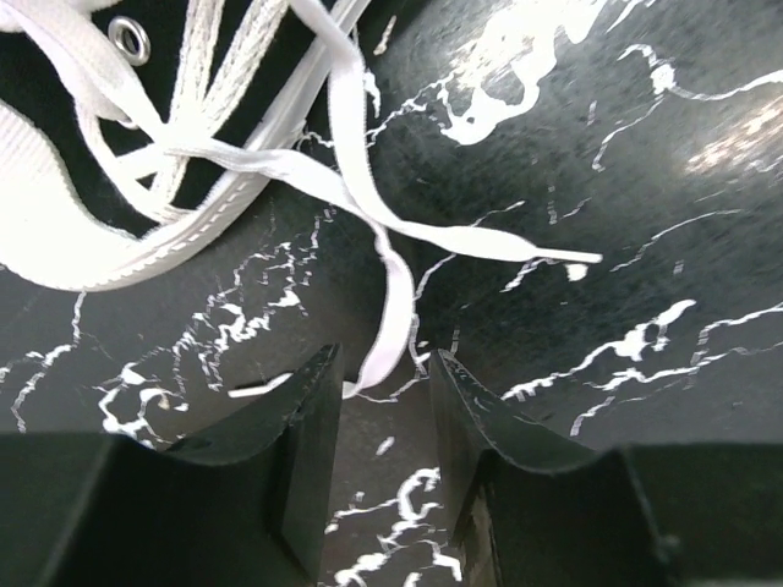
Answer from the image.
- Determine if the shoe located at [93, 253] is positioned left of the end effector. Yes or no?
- Yes.
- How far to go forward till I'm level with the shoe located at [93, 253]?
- 15 millimetres.
